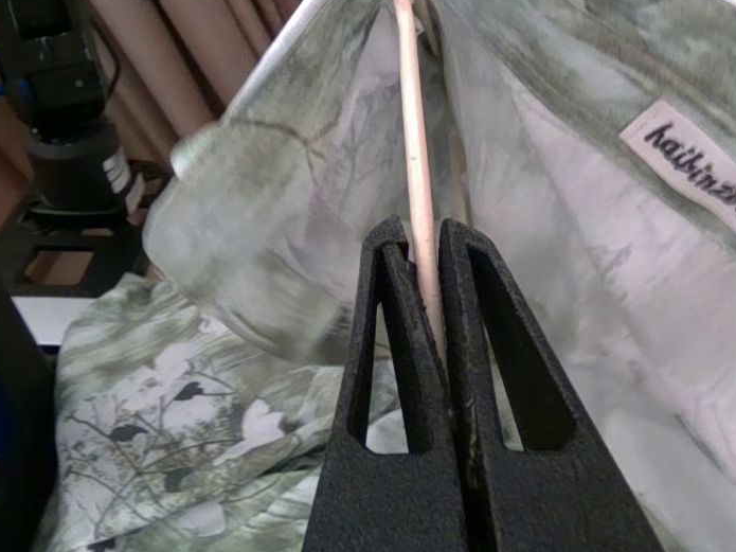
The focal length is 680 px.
Depth estimate for the surface at (88, 355), please.
a. 0.461 m
b. 0.263 m
a
Depth estimate for the surface at (66, 512), please.
a. 0.367 m
b. 0.665 m
a
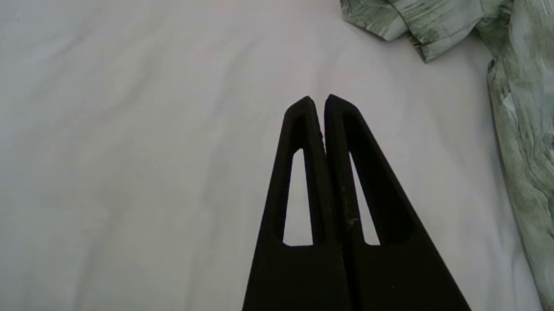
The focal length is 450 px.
Depth estimate for the surface at (45, 133), please.
a. 0.563 m
b. 0.292 m
b
Depth estimate for the surface at (551, 119), please.
a. 0.300 m
b. 0.597 m
a
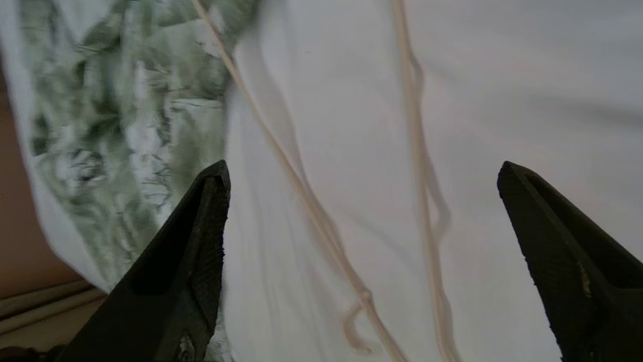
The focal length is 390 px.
Depth estimate for the surface at (639, 329), please.
a. 0.060 m
b. 0.032 m
c. 0.017 m
d. 0.115 m
a
Depth estimate for the surface at (252, 186), please.
a. 0.067 m
b. 0.132 m
c. 0.257 m
c
